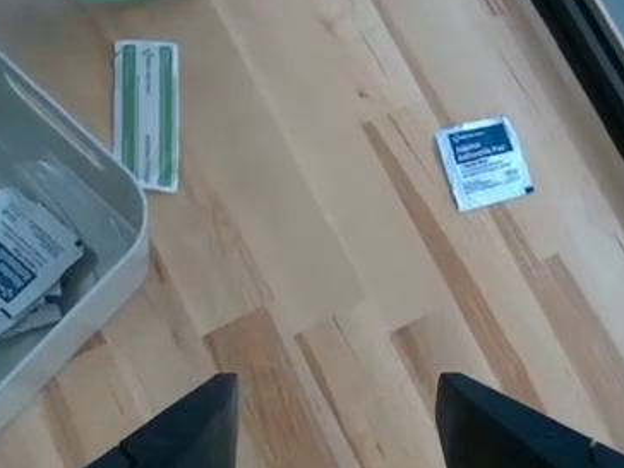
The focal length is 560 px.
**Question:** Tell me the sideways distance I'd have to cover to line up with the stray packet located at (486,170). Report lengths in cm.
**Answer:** 10.1 centimetres right

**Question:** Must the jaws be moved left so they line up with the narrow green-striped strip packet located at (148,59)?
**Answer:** yes

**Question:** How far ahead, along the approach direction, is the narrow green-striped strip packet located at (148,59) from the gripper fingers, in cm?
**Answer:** 24.3 centimetres

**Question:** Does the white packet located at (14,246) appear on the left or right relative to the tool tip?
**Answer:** left

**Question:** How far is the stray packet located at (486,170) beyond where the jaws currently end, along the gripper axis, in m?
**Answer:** 0.234 metres

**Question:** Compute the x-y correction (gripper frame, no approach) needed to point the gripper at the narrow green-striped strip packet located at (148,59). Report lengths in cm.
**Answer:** 9.3 centimetres left; 7.3 centimetres up

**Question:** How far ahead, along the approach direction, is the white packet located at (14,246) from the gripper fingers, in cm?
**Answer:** 17.1 centimetres

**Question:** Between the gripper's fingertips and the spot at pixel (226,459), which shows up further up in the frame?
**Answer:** the gripper's fingertips

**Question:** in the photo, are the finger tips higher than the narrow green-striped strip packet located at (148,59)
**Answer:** no

